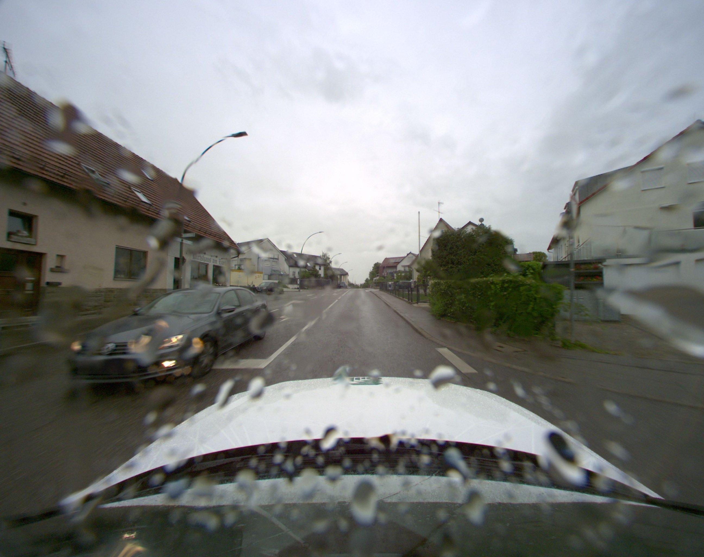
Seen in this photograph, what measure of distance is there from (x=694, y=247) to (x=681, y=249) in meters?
0.34

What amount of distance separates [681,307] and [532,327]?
404 inches

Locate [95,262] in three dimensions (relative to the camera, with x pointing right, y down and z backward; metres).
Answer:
(-11.03, -0.59, -11.11)

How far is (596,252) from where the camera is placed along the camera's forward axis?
41.5 feet

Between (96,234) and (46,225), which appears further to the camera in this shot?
(96,234)

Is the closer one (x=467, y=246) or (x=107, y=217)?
(x=467, y=246)

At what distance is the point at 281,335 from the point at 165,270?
11.9 m

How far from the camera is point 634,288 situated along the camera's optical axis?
11.6m

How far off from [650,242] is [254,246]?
5375cm

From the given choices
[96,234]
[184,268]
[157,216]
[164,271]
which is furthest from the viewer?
[184,268]

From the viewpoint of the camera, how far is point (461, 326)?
24.9ft

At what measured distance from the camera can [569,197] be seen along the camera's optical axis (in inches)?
214

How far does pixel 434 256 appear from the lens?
40.4ft

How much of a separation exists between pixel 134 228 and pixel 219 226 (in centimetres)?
1057

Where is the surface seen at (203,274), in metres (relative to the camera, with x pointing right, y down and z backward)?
(-11.32, -0.17, -19.45)

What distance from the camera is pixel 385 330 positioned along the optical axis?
302 inches

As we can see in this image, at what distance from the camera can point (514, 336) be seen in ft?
20.9

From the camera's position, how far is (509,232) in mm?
11988

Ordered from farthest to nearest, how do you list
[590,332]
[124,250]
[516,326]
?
1. [124,250]
2. [590,332]
3. [516,326]

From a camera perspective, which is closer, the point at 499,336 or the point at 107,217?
the point at 499,336

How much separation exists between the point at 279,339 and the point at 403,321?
429 cm

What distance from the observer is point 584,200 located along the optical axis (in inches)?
654

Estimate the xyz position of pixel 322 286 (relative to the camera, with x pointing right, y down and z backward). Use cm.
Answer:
(-838, 230, -6376)
